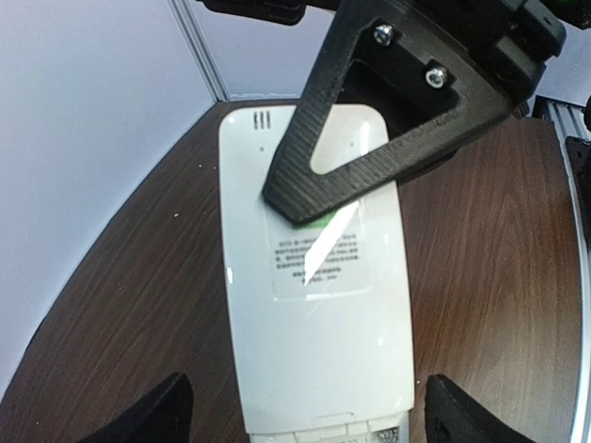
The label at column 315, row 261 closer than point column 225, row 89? yes
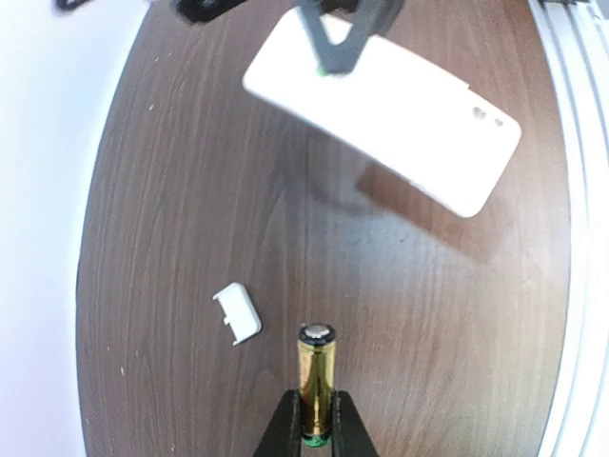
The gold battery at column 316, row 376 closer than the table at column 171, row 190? yes
